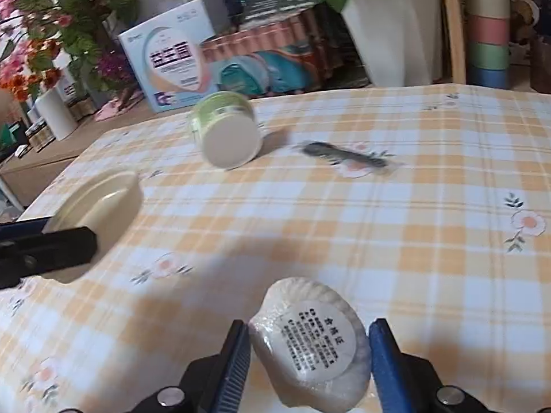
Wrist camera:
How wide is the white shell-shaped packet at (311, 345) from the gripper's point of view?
roughly 1.4 in

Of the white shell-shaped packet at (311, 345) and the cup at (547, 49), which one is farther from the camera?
the cup

